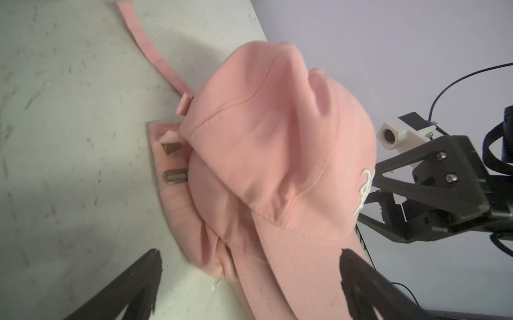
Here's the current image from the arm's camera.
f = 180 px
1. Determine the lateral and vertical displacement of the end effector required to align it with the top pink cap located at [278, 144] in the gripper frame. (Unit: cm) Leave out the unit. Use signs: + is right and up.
[+1.6, +4.2]
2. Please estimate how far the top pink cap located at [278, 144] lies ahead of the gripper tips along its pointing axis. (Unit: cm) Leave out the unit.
4.8
